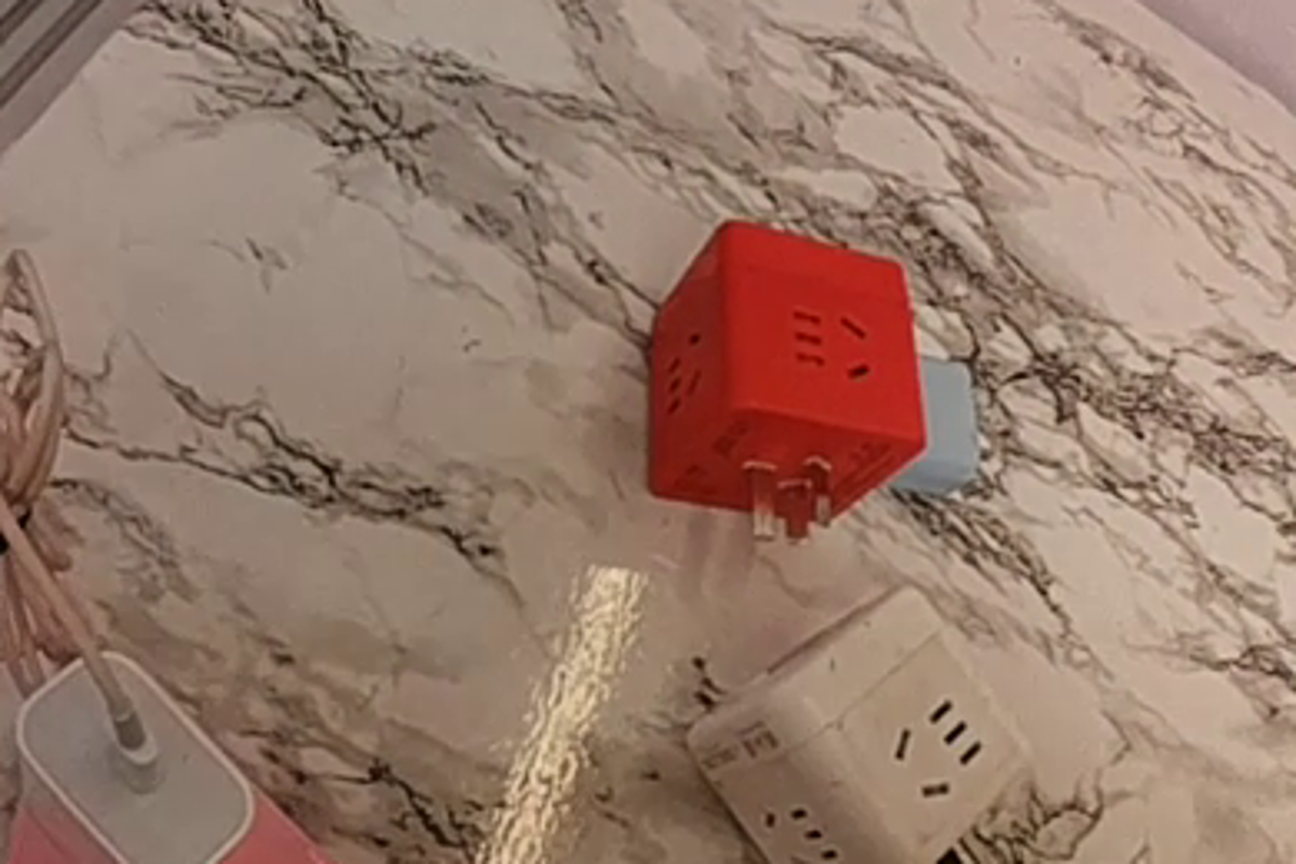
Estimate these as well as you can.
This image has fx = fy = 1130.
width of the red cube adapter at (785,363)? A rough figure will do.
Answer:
8cm.
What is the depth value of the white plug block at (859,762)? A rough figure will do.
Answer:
24cm.
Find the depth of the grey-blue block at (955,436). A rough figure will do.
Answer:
34cm.
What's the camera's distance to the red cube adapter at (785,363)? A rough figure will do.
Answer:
29cm.
